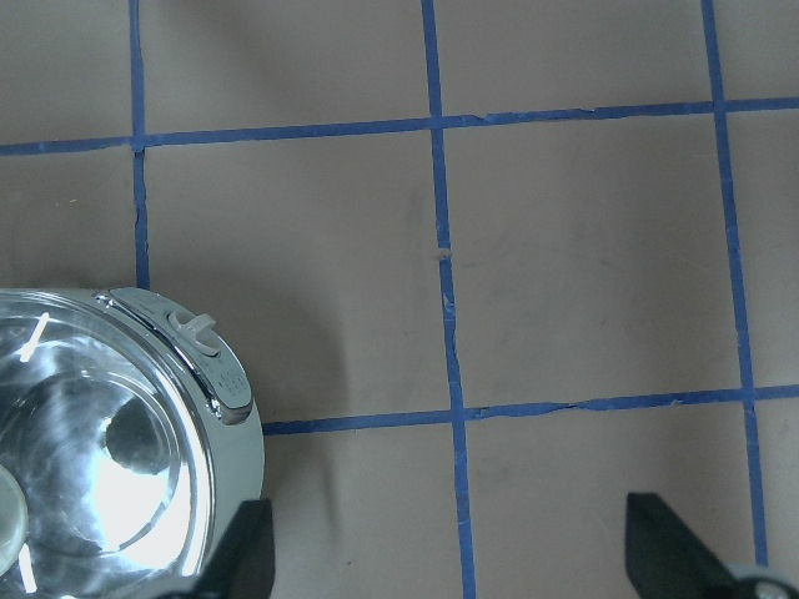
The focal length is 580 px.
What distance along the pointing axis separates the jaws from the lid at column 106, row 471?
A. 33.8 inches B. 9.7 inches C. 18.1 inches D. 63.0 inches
B.
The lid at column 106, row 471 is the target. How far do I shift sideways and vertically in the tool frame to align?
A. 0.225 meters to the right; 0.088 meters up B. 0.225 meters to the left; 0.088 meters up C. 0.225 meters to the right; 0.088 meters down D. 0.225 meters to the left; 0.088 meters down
D.
